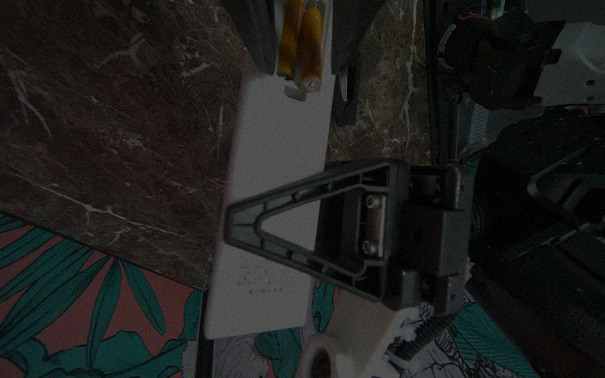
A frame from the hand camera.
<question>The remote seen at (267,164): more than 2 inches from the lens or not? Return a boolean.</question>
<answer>true</answer>
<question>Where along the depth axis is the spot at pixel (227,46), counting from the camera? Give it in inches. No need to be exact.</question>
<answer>11 inches</answer>
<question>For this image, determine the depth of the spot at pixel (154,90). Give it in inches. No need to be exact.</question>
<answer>11 inches</answer>
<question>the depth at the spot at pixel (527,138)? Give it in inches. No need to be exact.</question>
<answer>6 inches</answer>
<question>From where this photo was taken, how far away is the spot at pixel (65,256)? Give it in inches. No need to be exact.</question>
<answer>16 inches</answer>
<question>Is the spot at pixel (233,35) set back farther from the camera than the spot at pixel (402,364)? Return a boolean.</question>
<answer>true</answer>
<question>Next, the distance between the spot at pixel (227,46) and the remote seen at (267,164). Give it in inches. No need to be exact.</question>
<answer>10 inches</answer>
